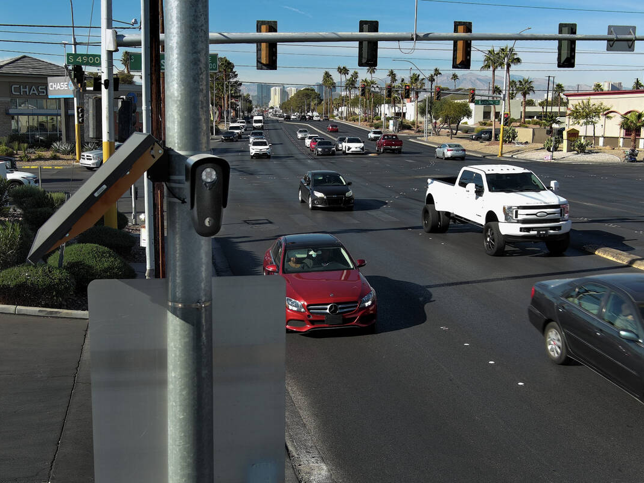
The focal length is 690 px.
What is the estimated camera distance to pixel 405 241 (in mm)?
19859

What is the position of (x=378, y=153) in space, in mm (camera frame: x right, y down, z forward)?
(5445, -8421, 65835)

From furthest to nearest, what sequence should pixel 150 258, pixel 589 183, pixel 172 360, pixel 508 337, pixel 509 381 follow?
pixel 589 183, pixel 150 258, pixel 508 337, pixel 509 381, pixel 172 360

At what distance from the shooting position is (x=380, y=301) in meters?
13.1

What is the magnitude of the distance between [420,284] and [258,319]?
1166cm

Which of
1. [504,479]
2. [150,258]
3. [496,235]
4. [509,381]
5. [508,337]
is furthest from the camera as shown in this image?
[496,235]

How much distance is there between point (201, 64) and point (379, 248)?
1589cm

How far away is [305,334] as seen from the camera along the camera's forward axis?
11.0 m

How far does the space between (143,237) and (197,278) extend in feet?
42.4

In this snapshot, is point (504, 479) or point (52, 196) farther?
point (52, 196)

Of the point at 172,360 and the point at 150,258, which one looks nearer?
the point at 172,360

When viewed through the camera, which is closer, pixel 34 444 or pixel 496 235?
pixel 34 444

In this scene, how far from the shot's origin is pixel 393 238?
20365 mm

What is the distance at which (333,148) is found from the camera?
62023 millimetres

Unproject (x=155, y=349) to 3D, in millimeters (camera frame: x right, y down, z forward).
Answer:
(-684, 443, 2840)

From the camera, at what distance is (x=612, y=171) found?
159 ft

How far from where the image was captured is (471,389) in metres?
8.68

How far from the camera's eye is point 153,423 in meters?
2.87

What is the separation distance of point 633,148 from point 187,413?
68587mm

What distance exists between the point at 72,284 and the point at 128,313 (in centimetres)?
989

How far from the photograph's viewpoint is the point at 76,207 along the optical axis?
101 inches

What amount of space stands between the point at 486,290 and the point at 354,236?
7.09 meters

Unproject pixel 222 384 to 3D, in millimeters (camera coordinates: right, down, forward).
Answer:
(-428, 616, 2965)
